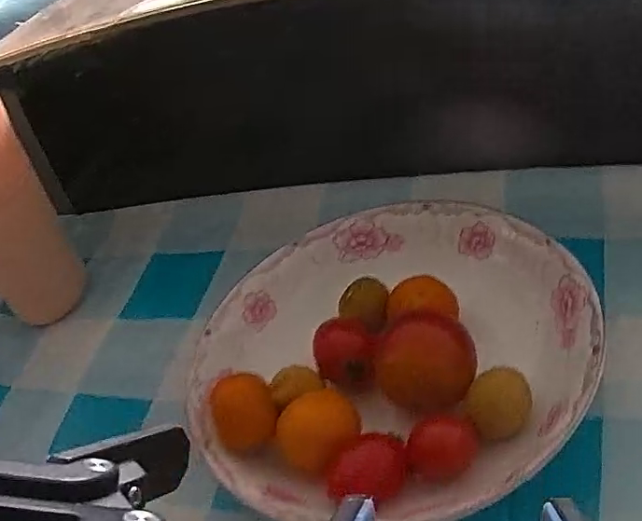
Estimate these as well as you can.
Quick one: depth of the surface at (x=36, y=163)? [m] Answer: About 0.497 metres
The surface at (x=612, y=151) is it farther from camera than the surface at (x=544, y=251)? Answer: Yes
How far away does the surface at (x=230, y=349) sit from the point where this was shot? [m] Answer: About 0.329 metres
How far apart, point to point, are the surface at (x=196, y=395) and the surface at (x=36, y=163)? [m] Answer: About 0.288 metres
Can you tell how far the surface at (x=564, y=419) is from the camera? [m] Answer: About 0.237 metres
In the actual world, the surface at (x=544, y=251) is how far from the surface at (x=564, y=419)? [m] Answer: About 0.095 metres
